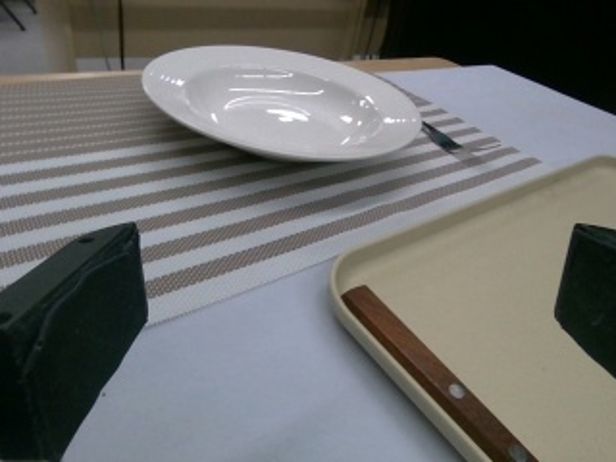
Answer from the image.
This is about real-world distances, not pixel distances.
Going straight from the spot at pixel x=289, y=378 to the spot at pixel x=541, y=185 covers eleven inches.
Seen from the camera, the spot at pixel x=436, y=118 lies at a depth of seventeen inches.
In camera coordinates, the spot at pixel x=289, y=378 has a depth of seven inches.
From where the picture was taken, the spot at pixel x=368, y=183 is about twelve inches away.
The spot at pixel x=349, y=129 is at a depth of fourteen inches.
